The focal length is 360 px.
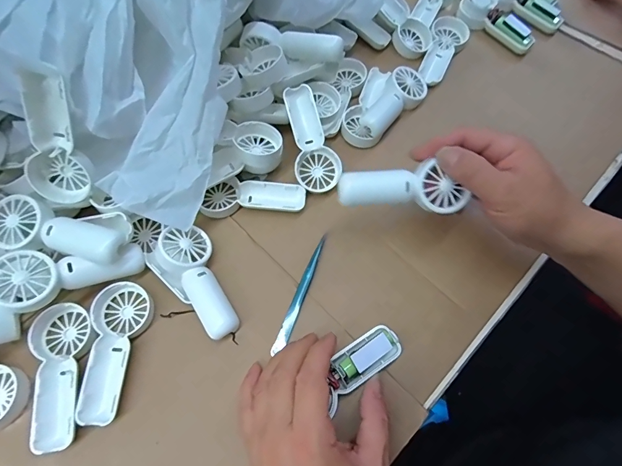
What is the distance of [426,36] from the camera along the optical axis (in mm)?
464

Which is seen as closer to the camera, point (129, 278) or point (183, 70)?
point (183, 70)

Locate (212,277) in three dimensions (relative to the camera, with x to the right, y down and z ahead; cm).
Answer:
(-9.0, 4.0, 33.0)

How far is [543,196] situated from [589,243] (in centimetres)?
5.5

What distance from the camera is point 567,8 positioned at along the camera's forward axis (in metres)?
0.528

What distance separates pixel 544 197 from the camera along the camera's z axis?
277 millimetres

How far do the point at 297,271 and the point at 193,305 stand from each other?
98mm

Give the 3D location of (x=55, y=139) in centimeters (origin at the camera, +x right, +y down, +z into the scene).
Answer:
(-20.7, -7.6, 29.4)

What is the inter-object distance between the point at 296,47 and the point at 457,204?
233 mm

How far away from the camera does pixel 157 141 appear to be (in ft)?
1.016

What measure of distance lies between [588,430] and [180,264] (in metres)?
0.397

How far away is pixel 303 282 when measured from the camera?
1.114 ft

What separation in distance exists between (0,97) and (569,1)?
70.1 cm

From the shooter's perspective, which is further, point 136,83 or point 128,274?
point 128,274

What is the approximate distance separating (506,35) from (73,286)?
564mm

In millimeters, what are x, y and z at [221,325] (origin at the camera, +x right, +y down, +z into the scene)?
(-77, 79, 311)

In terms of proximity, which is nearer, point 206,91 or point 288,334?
point 206,91

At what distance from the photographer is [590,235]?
28.3 centimetres

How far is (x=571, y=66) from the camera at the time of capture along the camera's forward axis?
476 mm

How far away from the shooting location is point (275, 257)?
1.167 feet

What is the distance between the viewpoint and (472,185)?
288 mm
